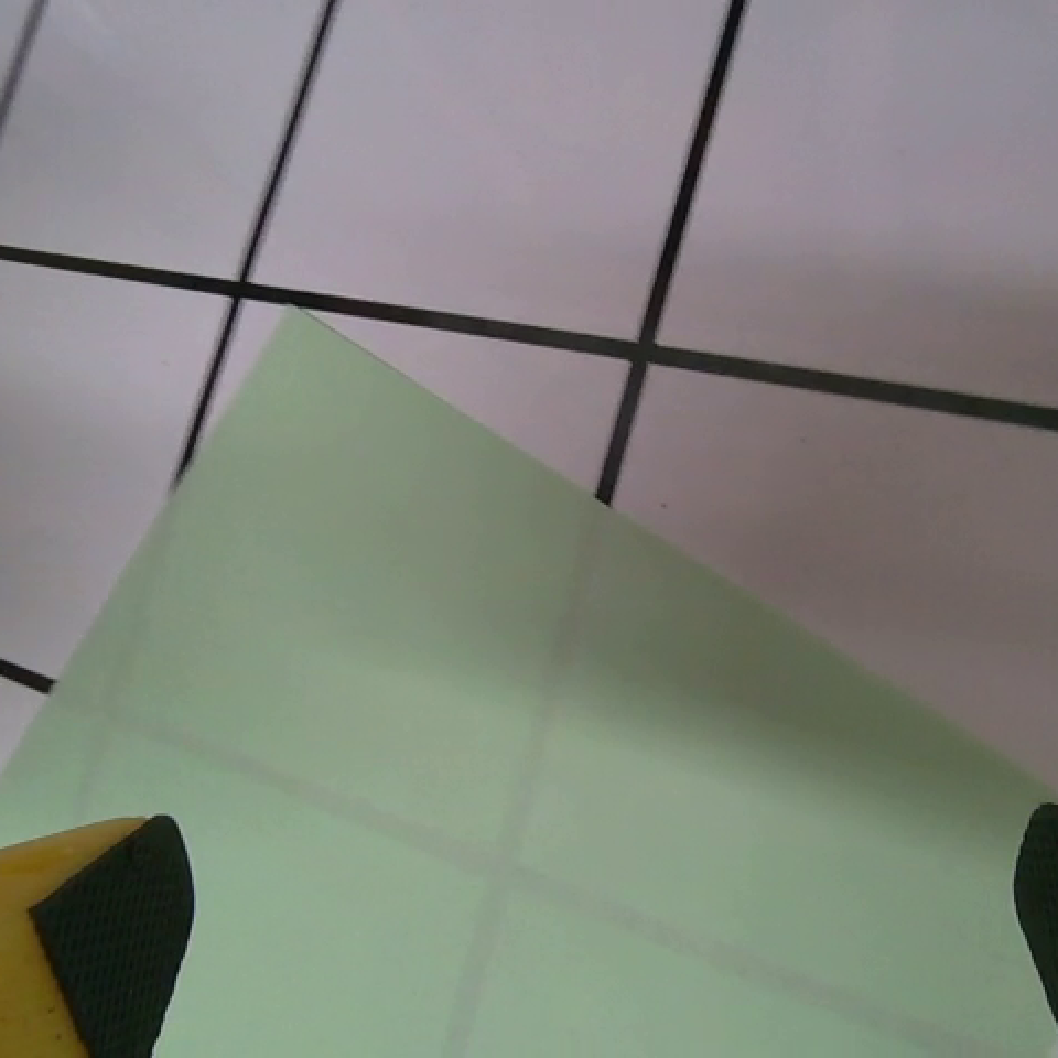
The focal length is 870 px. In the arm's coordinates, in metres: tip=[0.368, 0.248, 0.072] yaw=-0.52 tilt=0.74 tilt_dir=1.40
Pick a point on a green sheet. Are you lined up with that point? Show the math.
Green sheet: pixel (519, 792)
Where the gripper would land if lowered vertically: (709, 811)
Offset right in the picture ≈ -0.035 m
Offset up in the picture ≈ 0.003 m
Picture right, in the arm's axes = (cos(yaw), sin(yaw)) = (cos(-0.52), sin(-0.52)) = (0.868, -0.497)
Picture up, in the arm's axes = (-sin(yaw), cos(yaw)) = (0.497, 0.868)
Move = offset right × picture right + offset up × picture up = -0.035 × (0.868, -0.497) + 0.003 × (0.497, 0.868) = (-0.029, 0.020) m
New position = tip + move = (0.368, 0.248) + (-0.029, 0.020) = (0.339, 0.268) m
Distance to move = √((-0.029)² + 0.020²) = 0.035 m
Lined up (within 0.02 m)? 0.035 ≥ 0.02, so no
